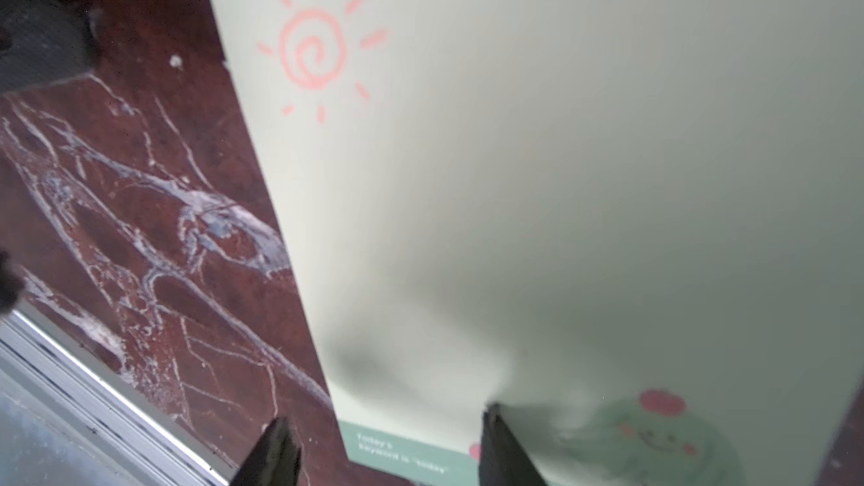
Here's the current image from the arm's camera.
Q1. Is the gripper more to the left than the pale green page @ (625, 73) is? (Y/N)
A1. Y

